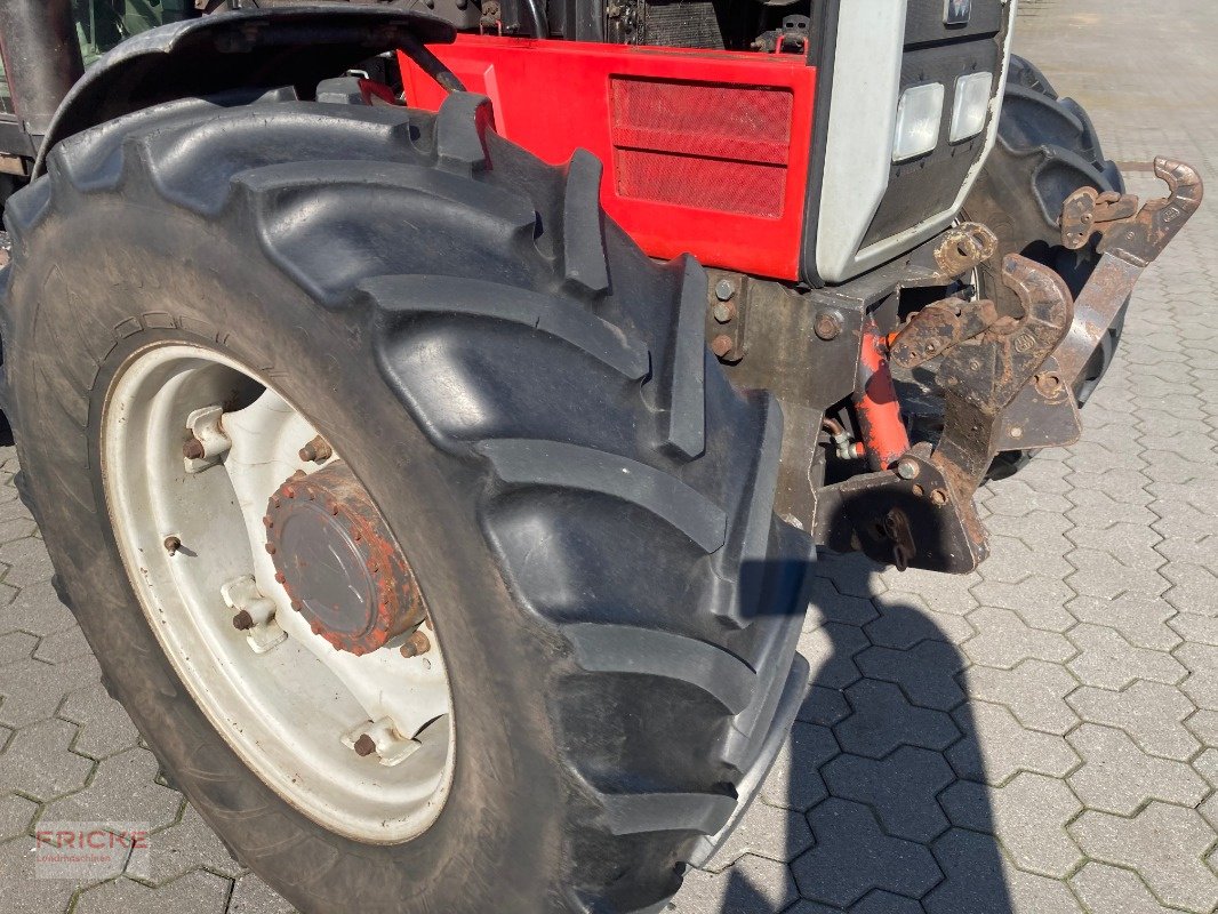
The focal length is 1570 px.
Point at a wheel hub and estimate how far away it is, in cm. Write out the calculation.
Position in the image: (342, 561)
Edges: (293, 475), (387, 641)
Apparent span = sqrt((387 - 293)^2 + (641 - 475)^2) = 191 px
Actual span ≈ 23.5 cm
Distance from the camera = focal length * actual span / apparent span = 1570 * 23.5 / 191 = 193.2 cm
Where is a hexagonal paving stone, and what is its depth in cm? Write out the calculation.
Position in the image: (1128, 774)
Edges: (1066, 737), (1203, 796)
Apparent span = sqrt((1203 - 1066)^2 + (796 - 737)^2) = 149 px
Actual span ≈ 23.4 cm
Distance from the camera = focal length * actual span / apparent span = 1570 * 23.4 / 149 = 246.6 cm
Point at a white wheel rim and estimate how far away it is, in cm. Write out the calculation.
Position in the image: (203, 640)
Edges: (127, 366), (401, 841)
Apparent span = sqrt((401 - 127)^2 + (841 - 366)^2) = 548 px
Actual span ≈ 75.3 cm
Distance from the camera = focal length * actual span / apparent span = 1570 * 75.3 / 548 = 215.7 cm
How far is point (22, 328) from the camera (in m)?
2.059
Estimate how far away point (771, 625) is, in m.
1.799
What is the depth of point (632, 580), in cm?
169.2
